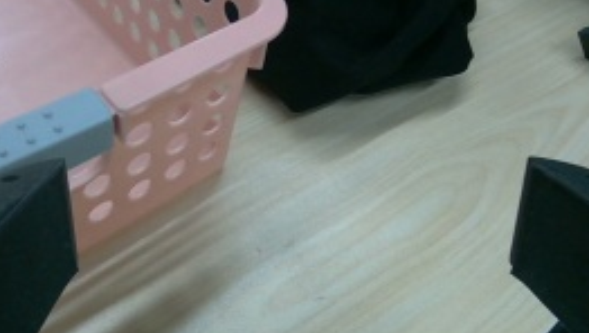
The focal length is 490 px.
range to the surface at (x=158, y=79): 11.6 cm
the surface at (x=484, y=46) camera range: 30.4 cm
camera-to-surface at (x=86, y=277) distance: 16.7 cm
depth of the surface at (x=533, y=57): 30.6 cm
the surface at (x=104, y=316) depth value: 16.1 cm
